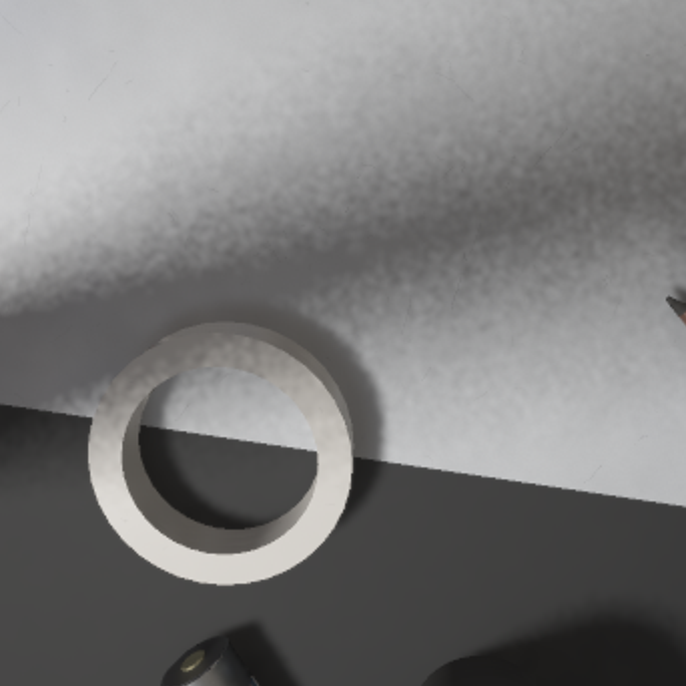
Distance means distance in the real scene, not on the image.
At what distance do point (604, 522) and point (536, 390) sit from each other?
65mm

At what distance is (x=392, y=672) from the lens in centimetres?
36.3

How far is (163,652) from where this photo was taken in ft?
1.199

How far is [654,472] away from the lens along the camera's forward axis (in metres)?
0.340

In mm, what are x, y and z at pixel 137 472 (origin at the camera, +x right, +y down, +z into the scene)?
(-83, 53, 338)

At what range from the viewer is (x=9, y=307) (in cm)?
33.6

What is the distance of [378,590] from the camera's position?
35.6 centimetres

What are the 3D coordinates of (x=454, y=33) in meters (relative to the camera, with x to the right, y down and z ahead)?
(0.041, -0.113, 0.310)

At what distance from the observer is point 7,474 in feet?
1.154

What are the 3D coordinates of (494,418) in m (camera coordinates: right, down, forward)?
(0.061, 0.031, 0.338)

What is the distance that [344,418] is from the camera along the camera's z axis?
1.042 ft

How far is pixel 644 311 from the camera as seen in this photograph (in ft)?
1.074

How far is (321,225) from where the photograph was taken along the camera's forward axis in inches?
12.81
